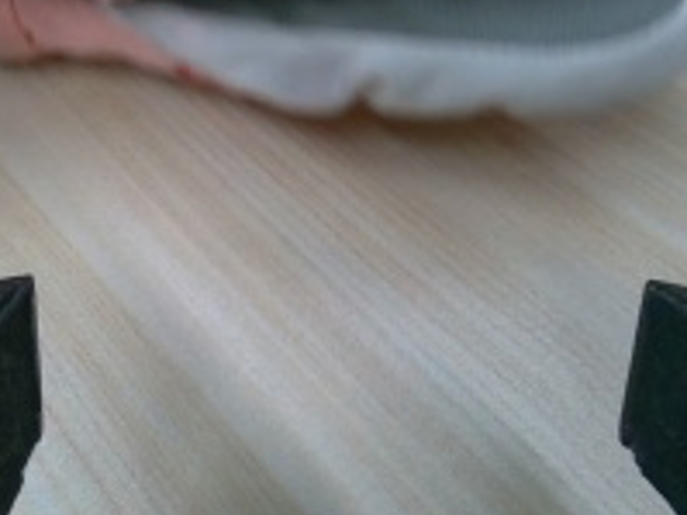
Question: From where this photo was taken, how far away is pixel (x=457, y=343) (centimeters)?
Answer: 14 centimeters

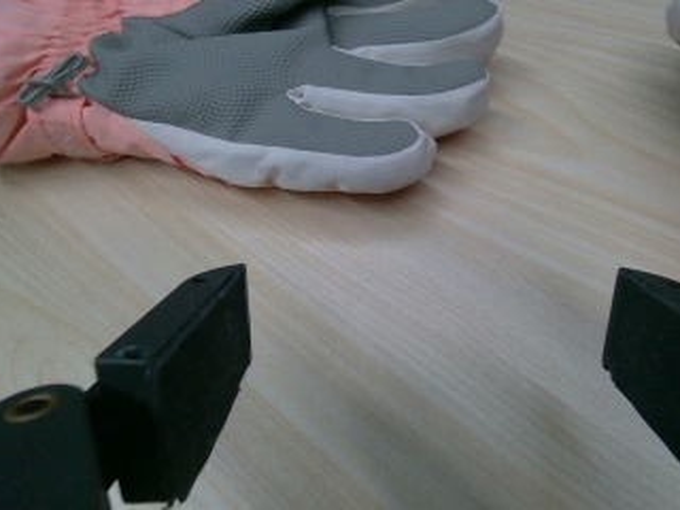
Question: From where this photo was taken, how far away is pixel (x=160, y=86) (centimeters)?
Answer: 17 centimeters

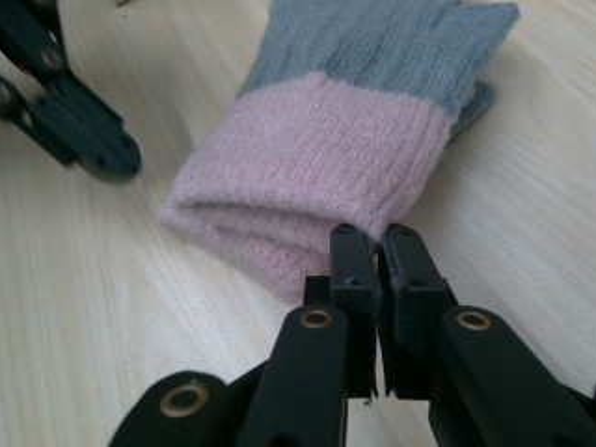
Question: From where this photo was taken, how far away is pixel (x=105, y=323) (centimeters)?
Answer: 17 centimeters

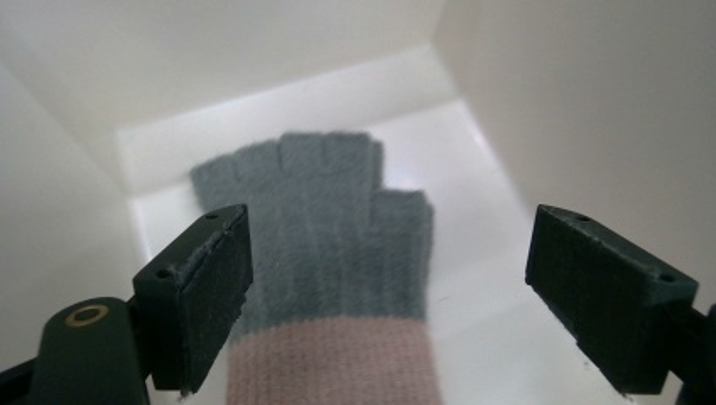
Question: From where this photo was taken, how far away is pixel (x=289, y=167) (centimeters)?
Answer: 20 centimeters

